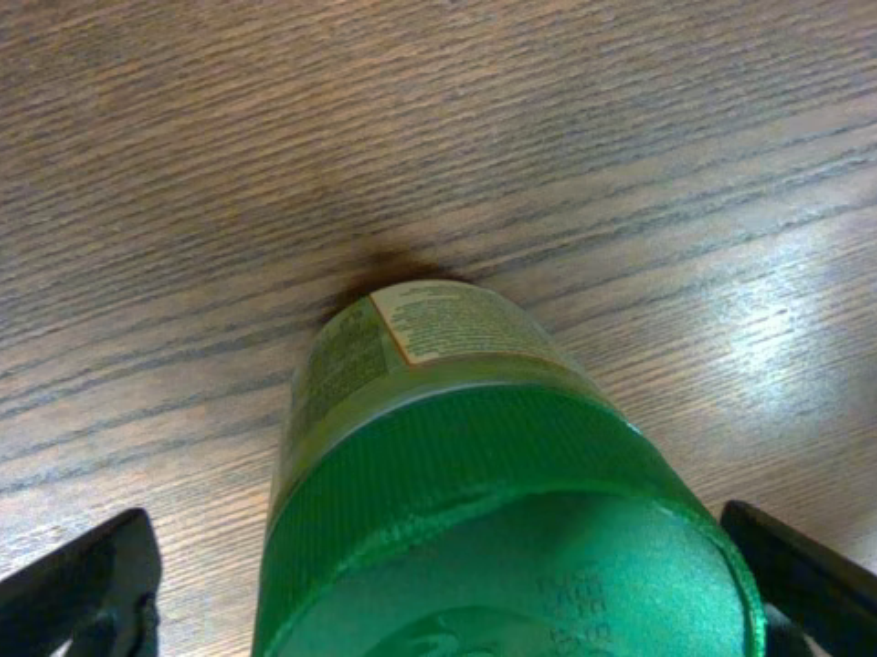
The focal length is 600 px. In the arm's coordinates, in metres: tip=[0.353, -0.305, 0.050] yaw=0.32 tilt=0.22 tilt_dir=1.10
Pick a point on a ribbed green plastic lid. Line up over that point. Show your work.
Ribbed green plastic lid: at (497, 531)
Spot straight below the gripper: (401, 395)
Offset right in the image ≈ 0.003 m
Offset up in the image ≈ 0.021 m (measured in the arm's xy plane; from this camera angle, the point appears below the landing spot)
Image right, in the arm's axes = (cos(yaw), sin(yaw)) = (cos(0.32), sin(0.32)) = (0.949, 0.315)
Image up, in the arm's axes = (-sin(yaw), cos(yaw)) = (-0.315, 0.949)
Move = offset right * image right + offset up * image up = 0.003 * (0.949, 0.315) + 0.021 * (-0.315, 0.949) = (-0.004, 0.021) m
Target = tip + move = (0.353, -0.305) + (-0.004, 0.021) = (0.349, -0.284) m
Length of the move = sqrt((-0.004)^2 + 0.021^2) = 0.021 m
Already lined up (within 0.02 m)? 0.021 >= 0.02, so no
